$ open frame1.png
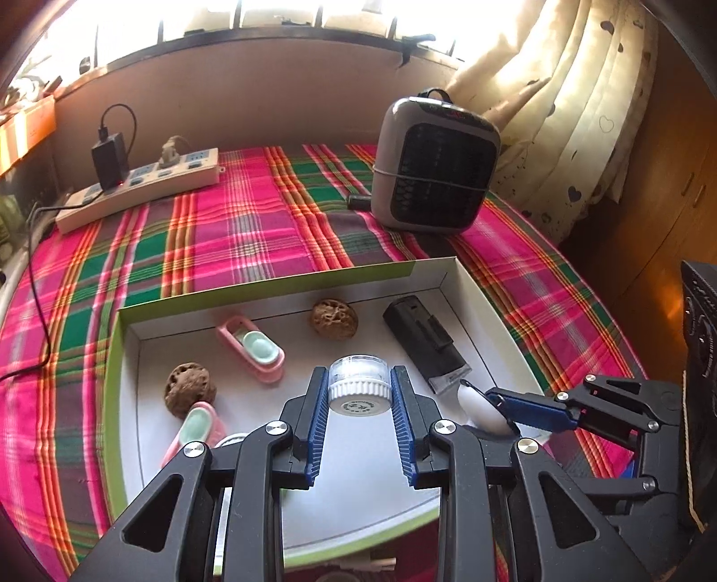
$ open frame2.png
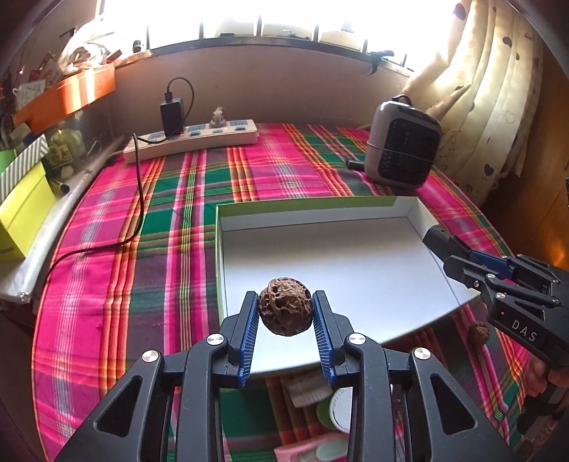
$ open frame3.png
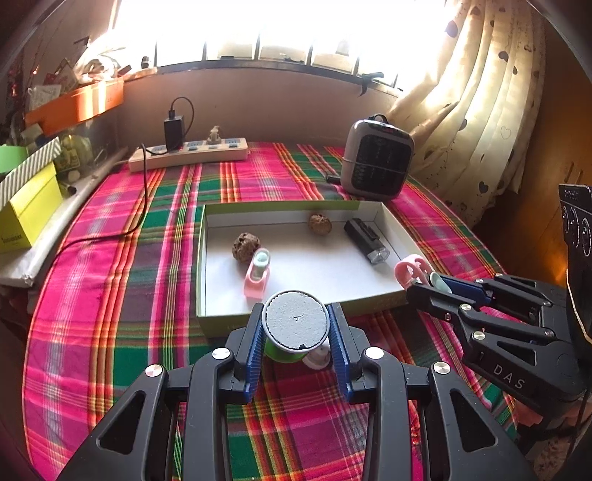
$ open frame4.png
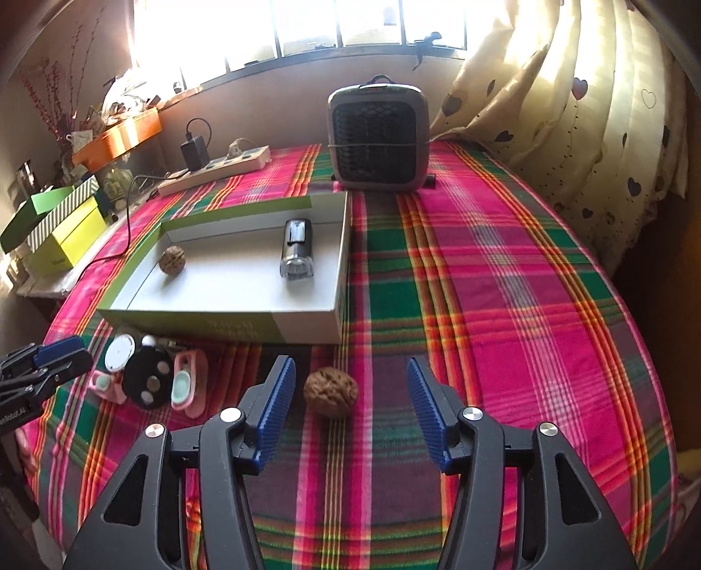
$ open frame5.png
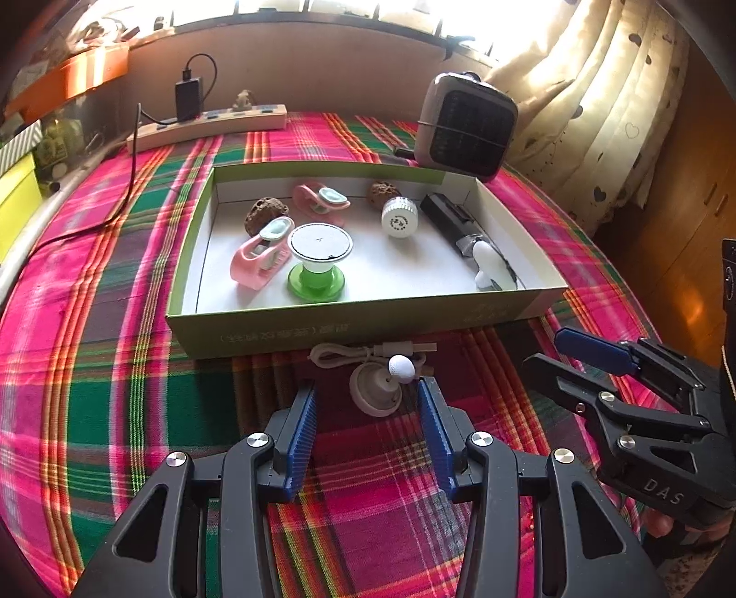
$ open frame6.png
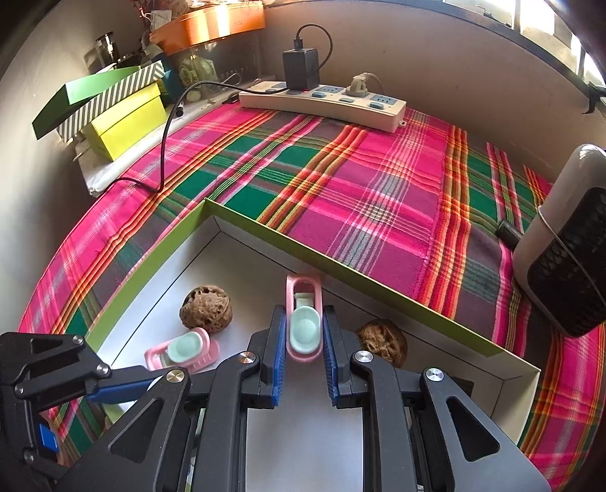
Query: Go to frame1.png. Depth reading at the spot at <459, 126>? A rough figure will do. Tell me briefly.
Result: 0.19 metres or so.
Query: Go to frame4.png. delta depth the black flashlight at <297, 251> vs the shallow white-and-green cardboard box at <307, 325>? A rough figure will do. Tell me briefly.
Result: I'd say 0.05 metres.
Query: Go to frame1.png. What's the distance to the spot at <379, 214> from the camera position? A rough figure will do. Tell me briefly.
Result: 0.25 metres from the camera.
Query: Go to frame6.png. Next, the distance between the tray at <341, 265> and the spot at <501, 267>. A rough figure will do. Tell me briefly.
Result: Somewhere around 0.15 metres.
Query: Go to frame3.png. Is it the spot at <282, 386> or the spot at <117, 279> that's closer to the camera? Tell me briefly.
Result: It looks like the spot at <282, 386> is nearer.
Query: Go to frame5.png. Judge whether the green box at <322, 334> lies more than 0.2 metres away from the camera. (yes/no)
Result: No.
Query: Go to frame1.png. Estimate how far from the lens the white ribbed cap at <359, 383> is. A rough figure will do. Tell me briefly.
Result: The depth is 0.10 metres.
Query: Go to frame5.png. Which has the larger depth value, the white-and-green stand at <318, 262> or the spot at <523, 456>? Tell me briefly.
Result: It would be the white-and-green stand at <318, 262>.
